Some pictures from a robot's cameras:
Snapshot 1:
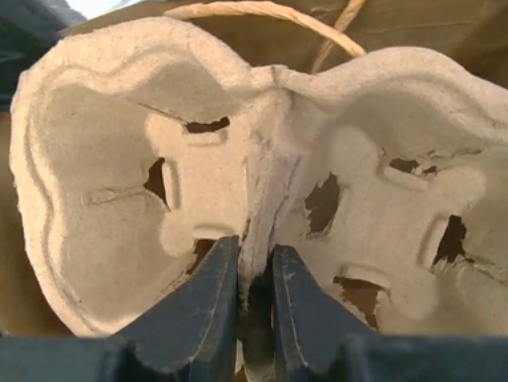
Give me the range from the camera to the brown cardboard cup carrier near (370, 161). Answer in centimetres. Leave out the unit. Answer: 16.4
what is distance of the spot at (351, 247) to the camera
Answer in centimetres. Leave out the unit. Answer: 17.3
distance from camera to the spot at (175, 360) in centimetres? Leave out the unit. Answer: 6.9
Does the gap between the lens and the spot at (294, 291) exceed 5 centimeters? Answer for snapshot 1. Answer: Yes
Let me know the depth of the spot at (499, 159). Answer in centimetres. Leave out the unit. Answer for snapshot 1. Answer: 14.8
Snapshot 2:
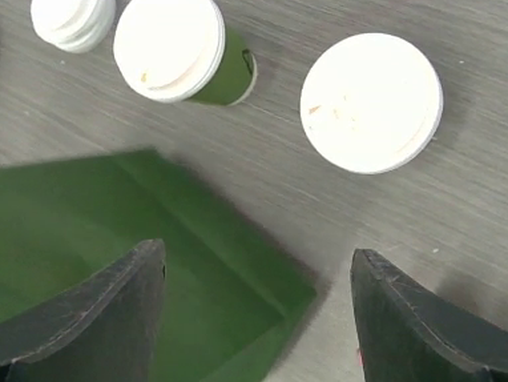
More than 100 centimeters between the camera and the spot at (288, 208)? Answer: No
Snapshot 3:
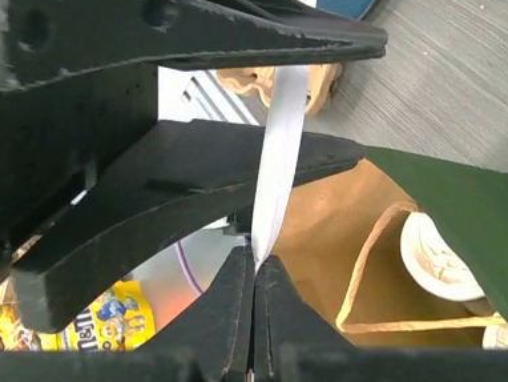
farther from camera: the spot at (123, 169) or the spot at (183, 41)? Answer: spot at (123, 169)
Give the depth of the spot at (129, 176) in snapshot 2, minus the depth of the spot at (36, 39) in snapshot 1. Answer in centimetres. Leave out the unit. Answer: 27.0
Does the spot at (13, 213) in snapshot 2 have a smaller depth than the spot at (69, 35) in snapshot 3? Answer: No
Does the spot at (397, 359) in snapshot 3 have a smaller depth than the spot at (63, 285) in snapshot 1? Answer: Yes
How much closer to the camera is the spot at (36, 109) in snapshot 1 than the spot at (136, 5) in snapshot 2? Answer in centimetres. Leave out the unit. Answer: 23.2
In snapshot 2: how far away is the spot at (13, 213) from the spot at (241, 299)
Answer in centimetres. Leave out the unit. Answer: 16.1
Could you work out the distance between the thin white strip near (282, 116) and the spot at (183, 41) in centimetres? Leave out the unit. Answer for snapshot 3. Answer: 3.5
